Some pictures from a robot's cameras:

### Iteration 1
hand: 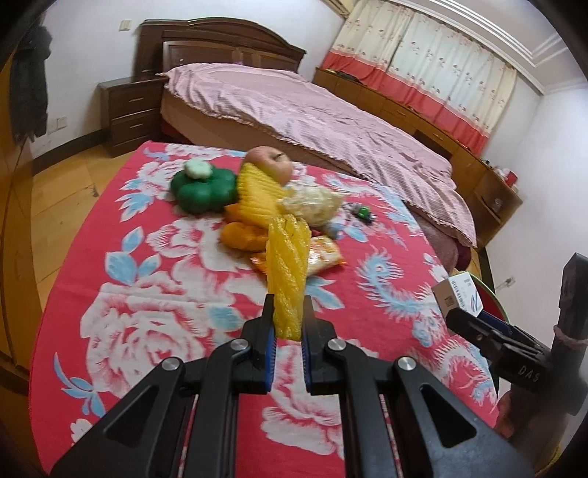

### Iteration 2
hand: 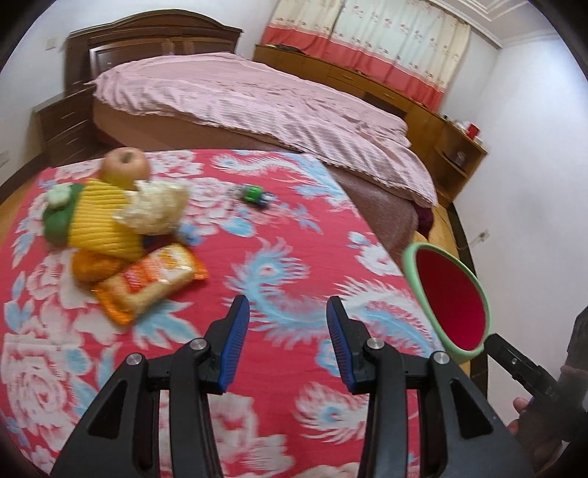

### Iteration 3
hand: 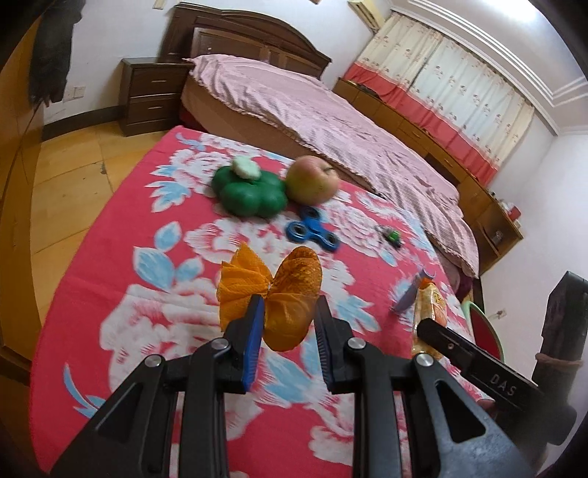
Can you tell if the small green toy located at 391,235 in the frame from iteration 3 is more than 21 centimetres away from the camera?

Yes

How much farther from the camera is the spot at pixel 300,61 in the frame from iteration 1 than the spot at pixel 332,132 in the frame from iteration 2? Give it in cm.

153.7 centimetres

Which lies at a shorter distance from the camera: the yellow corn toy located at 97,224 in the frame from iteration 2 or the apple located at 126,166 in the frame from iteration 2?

The yellow corn toy

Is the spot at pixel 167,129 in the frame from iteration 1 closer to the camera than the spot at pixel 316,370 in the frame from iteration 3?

No

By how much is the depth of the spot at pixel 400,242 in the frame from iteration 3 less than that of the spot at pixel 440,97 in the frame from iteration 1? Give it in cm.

175.1 centimetres

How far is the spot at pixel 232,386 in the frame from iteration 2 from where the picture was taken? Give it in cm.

14.3 centimetres

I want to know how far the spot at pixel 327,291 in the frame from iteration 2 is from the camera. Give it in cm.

22.8 centimetres

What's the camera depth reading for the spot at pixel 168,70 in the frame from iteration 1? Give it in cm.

107.9 centimetres

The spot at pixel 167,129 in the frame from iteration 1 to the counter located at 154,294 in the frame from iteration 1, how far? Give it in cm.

151.9 centimetres

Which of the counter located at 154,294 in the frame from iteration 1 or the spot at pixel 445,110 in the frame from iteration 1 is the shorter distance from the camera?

The counter located at 154,294 in the frame from iteration 1

